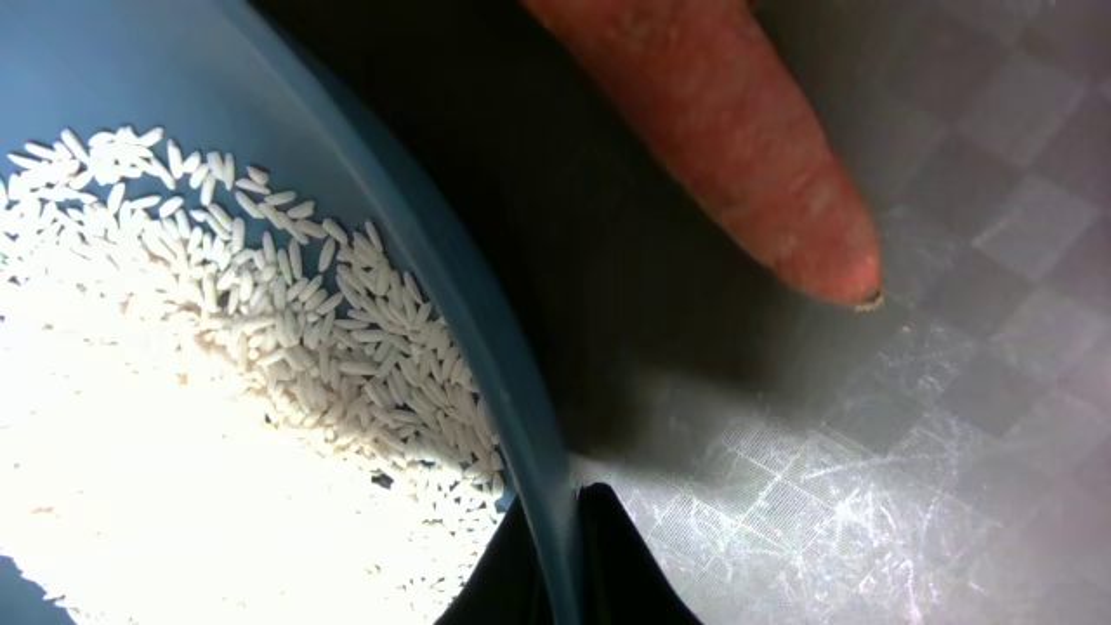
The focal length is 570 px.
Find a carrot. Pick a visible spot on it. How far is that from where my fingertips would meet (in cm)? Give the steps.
Where the fingertips would meet: pixel (554, 513), depth: about 9.5 cm
Carrot: pixel (681, 58), depth: about 6.9 cm
Ahead = object depth - fingertip depth = 6.9 - 9.5 = -2.6 cm
Right of the fingertips: about 1.6 cm
Down from the fingertips: about -6.5 cm
Total distance = sqrt(ahead^2 + right^2 + down^2) = sqrt((-2.6)^2 + 1.6^2 + (-6.5)^2) = 7.2 cm
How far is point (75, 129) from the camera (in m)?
0.10
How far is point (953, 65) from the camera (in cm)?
8.0
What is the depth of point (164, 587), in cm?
13.6
